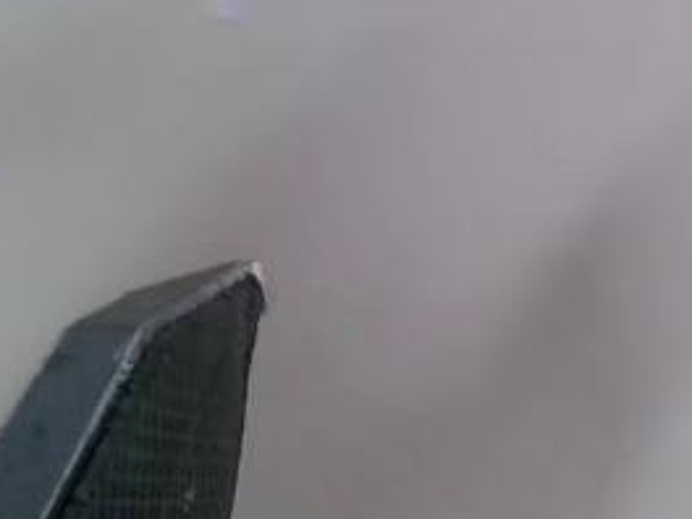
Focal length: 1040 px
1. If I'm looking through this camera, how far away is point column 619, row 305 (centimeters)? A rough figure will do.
16 centimeters.
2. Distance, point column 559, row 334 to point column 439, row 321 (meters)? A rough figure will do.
0.02 meters.
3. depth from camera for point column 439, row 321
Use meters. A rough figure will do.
0.15 meters.
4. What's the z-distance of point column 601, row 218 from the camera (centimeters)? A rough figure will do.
17 centimeters.
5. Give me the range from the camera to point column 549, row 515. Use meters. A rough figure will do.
0.15 meters.
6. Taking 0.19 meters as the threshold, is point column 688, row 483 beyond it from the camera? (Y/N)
N.
